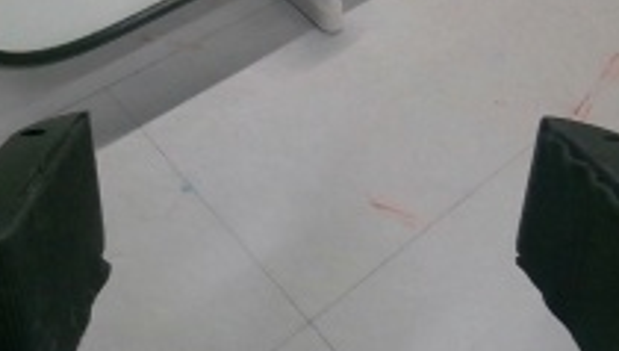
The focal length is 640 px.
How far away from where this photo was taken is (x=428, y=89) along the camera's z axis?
0.210m

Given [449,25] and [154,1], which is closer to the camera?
[154,1]

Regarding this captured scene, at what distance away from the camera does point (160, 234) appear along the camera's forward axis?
0.166 metres

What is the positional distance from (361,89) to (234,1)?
54 mm

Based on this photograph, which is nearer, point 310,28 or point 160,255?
point 160,255

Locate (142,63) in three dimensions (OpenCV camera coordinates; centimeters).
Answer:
(-5.2, -3.4, 19.8)

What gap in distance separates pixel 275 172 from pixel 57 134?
0.092m

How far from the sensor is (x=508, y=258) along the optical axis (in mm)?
180

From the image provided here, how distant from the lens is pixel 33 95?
185 millimetres

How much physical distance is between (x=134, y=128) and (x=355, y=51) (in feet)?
0.253

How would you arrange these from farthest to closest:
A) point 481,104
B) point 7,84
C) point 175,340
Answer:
1. point 481,104
2. point 7,84
3. point 175,340

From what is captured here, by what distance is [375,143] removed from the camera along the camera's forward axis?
7.67 inches

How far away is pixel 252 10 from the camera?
0.219 meters

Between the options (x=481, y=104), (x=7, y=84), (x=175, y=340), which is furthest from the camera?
(x=481, y=104)

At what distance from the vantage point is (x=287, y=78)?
204 millimetres

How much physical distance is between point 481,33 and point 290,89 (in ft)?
0.246

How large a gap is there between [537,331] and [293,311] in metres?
0.065

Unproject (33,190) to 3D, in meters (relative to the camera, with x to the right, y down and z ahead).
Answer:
(-0.036, 0.002, 0.081)

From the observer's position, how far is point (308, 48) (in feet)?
0.695

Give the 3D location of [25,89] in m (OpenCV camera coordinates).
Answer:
(-0.084, -0.025, 0.186)

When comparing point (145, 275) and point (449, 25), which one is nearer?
point (145, 275)

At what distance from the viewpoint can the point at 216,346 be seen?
15.1 cm

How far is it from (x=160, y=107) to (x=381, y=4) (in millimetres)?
89
